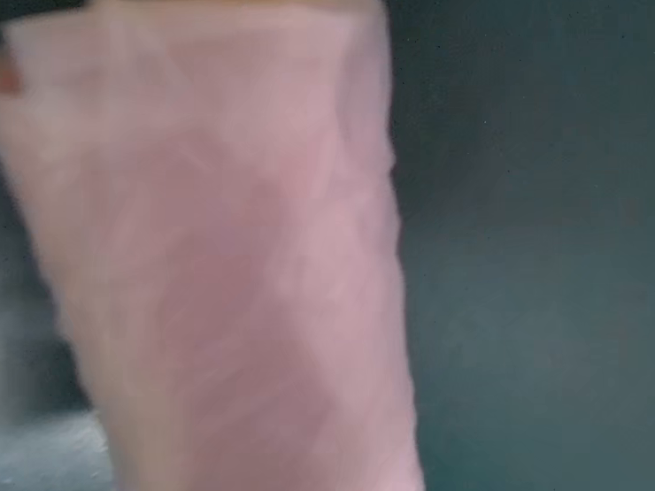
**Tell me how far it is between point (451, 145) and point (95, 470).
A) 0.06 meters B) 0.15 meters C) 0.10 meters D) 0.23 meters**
C

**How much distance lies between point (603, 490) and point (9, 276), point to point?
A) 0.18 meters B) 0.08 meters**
A

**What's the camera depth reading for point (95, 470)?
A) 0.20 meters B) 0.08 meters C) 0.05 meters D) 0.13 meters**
D

